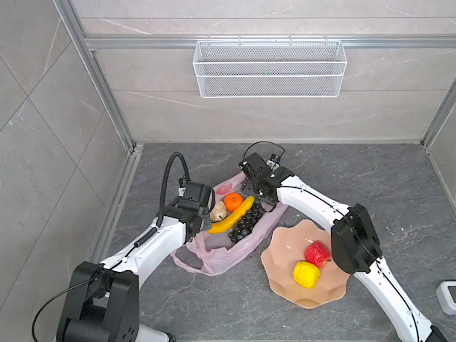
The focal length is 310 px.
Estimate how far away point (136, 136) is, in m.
1.249
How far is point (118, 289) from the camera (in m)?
0.434
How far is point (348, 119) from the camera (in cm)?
118.6
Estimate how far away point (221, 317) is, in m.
0.825
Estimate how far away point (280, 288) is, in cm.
84.3
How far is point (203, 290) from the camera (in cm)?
86.8
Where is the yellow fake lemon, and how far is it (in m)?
(304, 272), 0.838 m
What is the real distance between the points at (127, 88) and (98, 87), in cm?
9.1
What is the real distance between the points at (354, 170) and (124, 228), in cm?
81.8
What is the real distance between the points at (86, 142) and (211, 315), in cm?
66.3
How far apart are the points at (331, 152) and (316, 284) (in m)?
0.530
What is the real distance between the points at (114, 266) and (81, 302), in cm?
6.0
